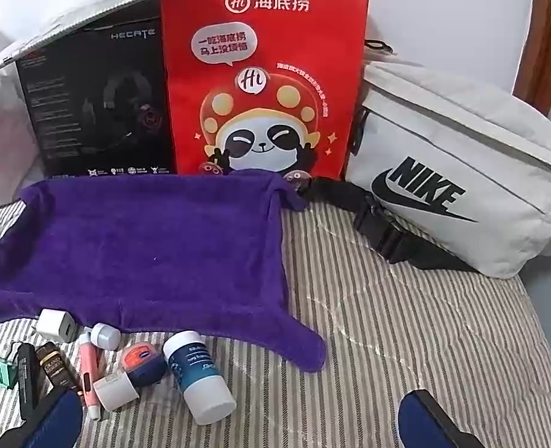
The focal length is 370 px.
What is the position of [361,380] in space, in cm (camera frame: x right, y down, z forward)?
(8.0, 13.7, 30.7)

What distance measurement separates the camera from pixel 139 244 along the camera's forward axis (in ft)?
1.354

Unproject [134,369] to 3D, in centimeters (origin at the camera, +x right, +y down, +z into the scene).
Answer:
(-11.9, 12.1, 27.8)

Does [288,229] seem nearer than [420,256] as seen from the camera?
No

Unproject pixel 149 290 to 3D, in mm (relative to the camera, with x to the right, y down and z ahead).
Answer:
(-130, 67, 363)

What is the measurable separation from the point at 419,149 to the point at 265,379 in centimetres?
30.8

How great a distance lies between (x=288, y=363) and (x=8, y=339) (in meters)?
0.295

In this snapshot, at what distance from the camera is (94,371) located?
0.920ft

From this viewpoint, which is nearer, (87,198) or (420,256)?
(420,256)

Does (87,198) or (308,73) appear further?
(87,198)

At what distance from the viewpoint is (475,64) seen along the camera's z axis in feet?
1.662

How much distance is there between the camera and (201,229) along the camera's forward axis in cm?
43.7

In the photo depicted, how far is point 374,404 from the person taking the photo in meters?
0.288

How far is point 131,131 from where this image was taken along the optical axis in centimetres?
46.8

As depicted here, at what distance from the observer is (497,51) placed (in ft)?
1.602

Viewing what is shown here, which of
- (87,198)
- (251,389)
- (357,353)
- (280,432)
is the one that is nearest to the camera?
(280,432)

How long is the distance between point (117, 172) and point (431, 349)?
470 mm

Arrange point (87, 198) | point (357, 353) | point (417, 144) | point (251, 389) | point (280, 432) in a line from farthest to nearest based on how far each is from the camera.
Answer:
point (87, 198) → point (417, 144) → point (357, 353) → point (251, 389) → point (280, 432)

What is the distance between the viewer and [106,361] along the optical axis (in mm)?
300

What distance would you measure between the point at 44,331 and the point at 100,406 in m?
0.096

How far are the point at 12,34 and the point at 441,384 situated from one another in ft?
2.486

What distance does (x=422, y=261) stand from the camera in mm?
418

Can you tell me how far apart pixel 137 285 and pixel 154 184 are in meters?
0.152
